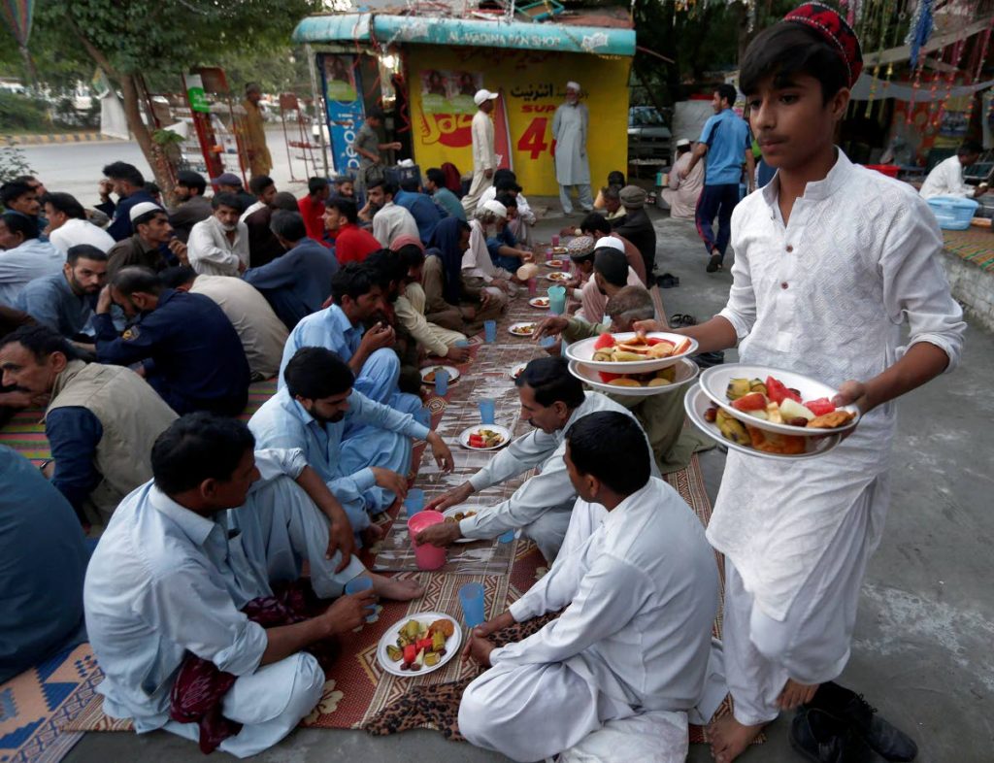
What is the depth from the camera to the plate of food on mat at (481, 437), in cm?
412.1
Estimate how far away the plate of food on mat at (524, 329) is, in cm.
591.8
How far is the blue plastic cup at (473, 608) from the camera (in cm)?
256.6
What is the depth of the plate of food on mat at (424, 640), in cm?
255.7
